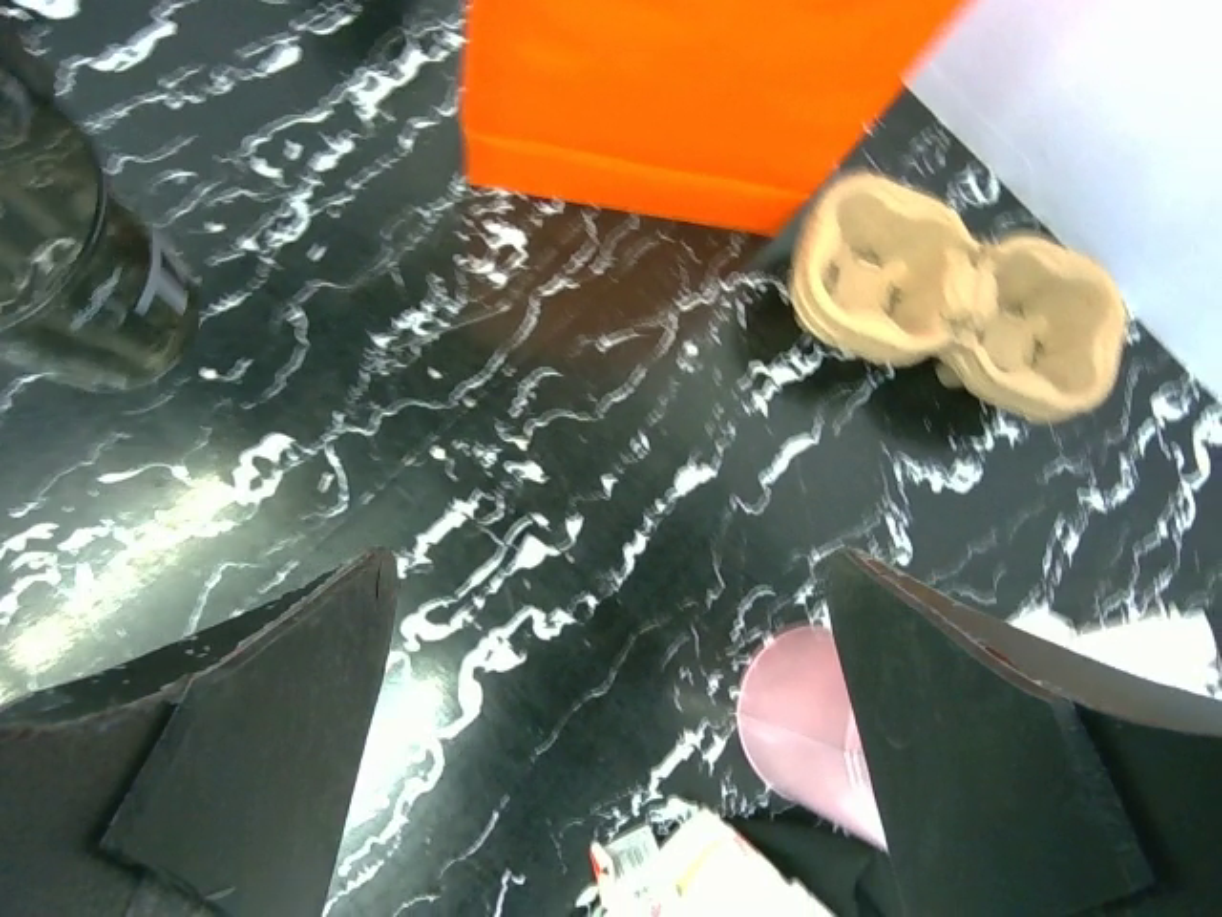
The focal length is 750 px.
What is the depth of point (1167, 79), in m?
0.442
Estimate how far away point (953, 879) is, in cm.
9.5
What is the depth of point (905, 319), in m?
0.477
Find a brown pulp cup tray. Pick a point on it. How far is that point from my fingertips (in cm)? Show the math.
Where the fingertips would meet: at (609, 564), depth ≈ 14.9 cm
Brown pulp cup tray: at (1020, 316), depth ≈ 50.7 cm
Forward = object depth − fingertip depth = 50.7 − 14.9 = 35.8 cm
Right of the fingertips ≈ 27.6 cm
Down from the fingertips ≈ -12.2 cm
Total distance = √(forward² + right² + down²) = √(35.8² + 27.6² + (-12.2)²) = 46.8 cm
